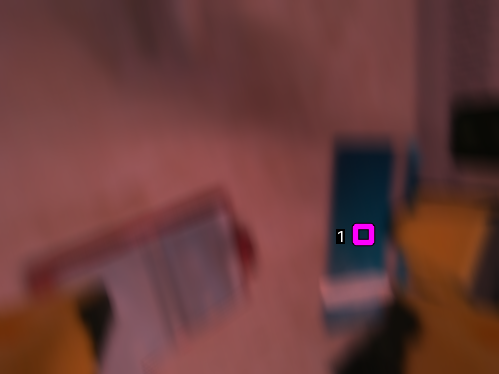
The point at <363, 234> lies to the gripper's right.
